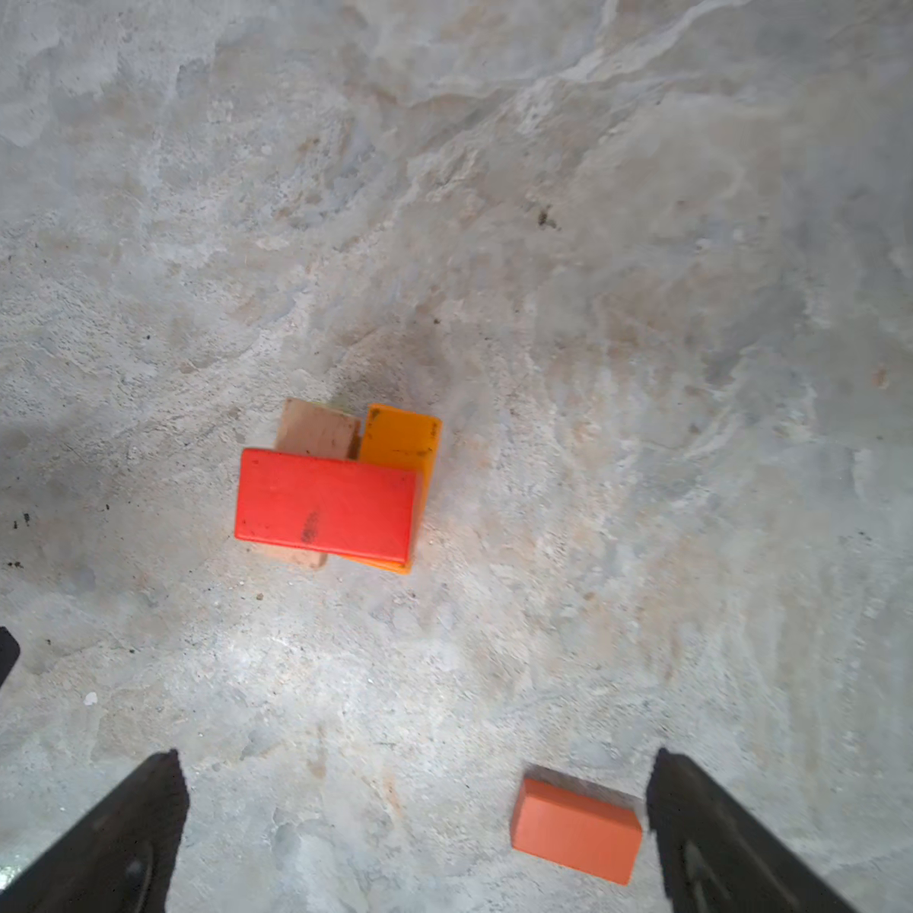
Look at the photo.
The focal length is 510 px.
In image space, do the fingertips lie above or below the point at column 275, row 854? In the picture, the fingertips are above the point at column 275, row 854.
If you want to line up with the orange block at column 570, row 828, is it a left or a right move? Hmm, right.
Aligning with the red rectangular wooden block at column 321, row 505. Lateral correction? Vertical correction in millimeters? That's 28 mm to the left and 9 mm up.
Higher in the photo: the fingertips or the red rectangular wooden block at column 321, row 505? In the photo, the red rectangular wooden block at column 321, row 505 appears higher than the fingertips.
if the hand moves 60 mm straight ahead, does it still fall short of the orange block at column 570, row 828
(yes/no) Yes
